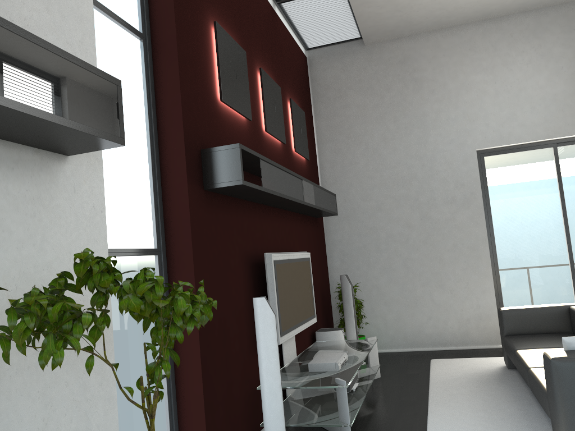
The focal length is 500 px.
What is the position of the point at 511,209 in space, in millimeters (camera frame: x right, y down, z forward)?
(3069, -81, 6813)

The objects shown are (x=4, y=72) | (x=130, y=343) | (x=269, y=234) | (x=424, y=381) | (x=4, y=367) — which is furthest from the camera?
(x=424, y=381)

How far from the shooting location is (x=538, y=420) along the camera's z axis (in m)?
3.85

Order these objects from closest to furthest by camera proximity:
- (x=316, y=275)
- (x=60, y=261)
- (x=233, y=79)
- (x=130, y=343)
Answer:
(x=60, y=261), (x=130, y=343), (x=233, y=79), (x=316, y=275)

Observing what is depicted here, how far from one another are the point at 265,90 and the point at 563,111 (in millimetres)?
4143

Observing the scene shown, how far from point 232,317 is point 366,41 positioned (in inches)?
200

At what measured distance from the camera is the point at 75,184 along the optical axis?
7.60ft

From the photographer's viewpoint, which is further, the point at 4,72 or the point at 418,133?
the point at 418,133

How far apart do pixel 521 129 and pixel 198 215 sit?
513 cm

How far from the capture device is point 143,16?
11.5 ft

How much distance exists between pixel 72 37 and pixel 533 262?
628 cm

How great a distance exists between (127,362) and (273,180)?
1.99 m

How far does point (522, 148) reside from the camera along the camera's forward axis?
6817mm

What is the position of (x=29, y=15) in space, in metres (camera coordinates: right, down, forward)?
(-1.12, -0.87, 2.16)

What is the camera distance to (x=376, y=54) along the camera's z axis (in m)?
7.38

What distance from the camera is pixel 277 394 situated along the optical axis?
11.6 feet

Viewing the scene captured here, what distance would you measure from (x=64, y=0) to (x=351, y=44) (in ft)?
18.7

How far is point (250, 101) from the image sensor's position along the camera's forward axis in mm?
4870

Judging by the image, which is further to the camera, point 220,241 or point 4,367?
point 220,241

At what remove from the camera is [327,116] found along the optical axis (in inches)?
297

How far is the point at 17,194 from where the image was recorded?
1981mm

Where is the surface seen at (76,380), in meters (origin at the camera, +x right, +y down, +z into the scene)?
(-0.92, 0.72, 2.17)

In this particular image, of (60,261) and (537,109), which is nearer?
(60,261)
